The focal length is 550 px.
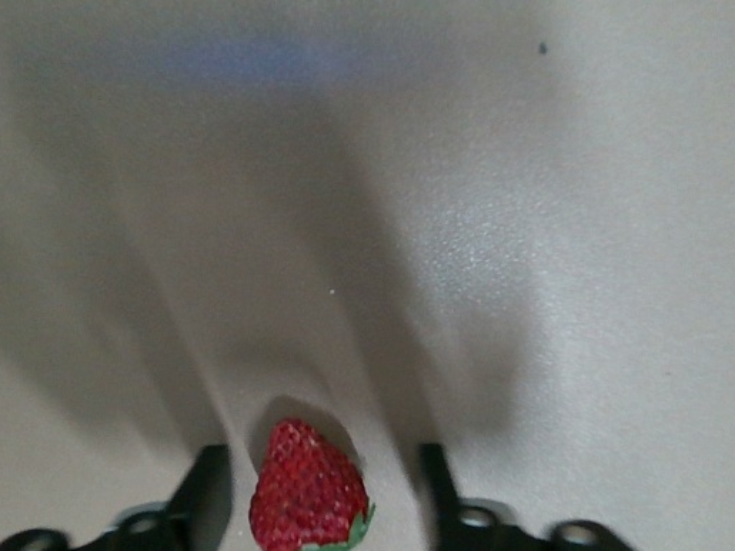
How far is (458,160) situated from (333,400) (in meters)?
0.07

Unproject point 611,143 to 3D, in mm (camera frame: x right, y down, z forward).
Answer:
(57, -31, 130)

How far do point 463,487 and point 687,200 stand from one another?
9.2 cm

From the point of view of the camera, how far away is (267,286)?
0.14 m

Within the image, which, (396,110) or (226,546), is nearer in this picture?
(396,110)

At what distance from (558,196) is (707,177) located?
0.03 meters

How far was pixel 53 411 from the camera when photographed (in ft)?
0.49

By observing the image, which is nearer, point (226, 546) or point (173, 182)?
point (173, 182)

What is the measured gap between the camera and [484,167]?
132mm

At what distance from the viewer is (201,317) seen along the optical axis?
14.2 centimetres

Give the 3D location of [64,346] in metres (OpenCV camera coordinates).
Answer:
(-0.081, 0.019, 0.146)

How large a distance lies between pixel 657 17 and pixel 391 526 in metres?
0.14

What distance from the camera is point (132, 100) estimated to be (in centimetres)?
13.3

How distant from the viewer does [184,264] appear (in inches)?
5.52

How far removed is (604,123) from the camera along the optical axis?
0.424 ft

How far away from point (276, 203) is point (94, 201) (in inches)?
1.81

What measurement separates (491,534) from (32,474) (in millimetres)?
130

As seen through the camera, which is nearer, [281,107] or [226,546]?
[281,107]

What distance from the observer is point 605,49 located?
0.13 meters

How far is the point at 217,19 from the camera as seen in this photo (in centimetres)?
12.8

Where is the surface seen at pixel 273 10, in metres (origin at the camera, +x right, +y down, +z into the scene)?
(-0.022, -0.060, 0.128)
